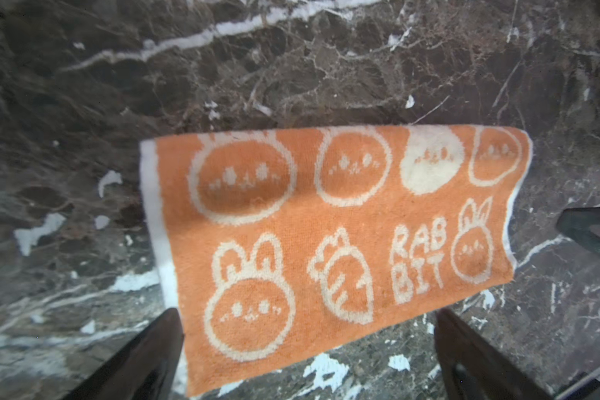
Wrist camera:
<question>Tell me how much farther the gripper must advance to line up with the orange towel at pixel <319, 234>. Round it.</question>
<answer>6 centimeters</answer>
